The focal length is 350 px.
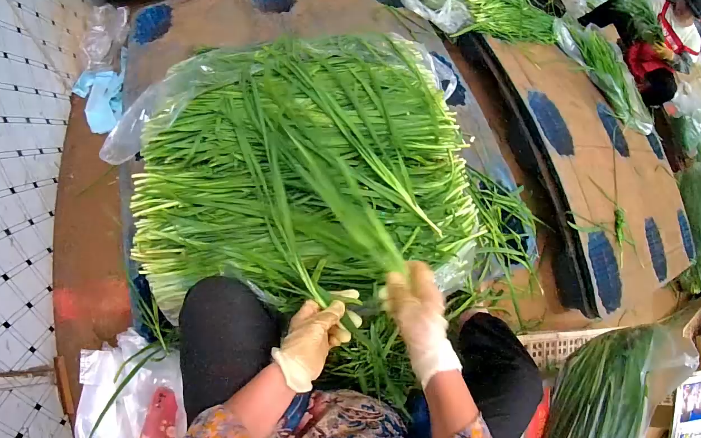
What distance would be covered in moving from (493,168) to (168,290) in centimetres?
81.5

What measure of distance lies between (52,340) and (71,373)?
4.15 inches

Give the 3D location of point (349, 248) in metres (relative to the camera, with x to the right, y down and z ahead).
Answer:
(-0.002, 0.042, 0.492)

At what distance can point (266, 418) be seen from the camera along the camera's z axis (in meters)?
0.34

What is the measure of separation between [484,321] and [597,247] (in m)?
0.46

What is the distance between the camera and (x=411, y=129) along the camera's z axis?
57.0 centimetres

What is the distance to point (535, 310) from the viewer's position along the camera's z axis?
0.92m

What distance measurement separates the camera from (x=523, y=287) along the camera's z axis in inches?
36.20

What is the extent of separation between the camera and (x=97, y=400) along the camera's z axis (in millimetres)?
442

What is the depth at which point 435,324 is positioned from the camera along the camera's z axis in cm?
37.5

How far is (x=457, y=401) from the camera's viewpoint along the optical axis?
0.33 m

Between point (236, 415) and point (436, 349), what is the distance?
0.782 ft

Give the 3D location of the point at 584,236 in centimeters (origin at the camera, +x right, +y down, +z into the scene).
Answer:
(65.2, 2.0, 79.7)

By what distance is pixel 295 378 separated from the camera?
0.36 m

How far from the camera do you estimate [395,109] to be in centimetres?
58.2

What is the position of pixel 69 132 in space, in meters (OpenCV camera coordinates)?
(-0.907, -0.337, 0.835)
